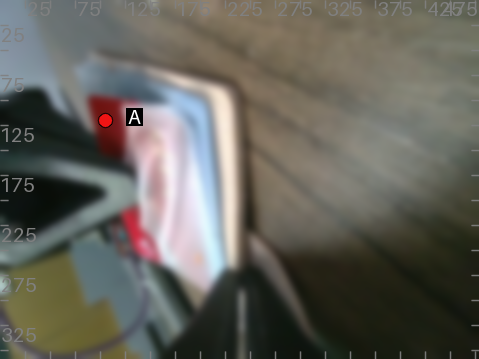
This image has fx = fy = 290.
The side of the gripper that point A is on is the left.
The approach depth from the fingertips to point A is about 3.7 centimeters.
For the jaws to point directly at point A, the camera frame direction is up.
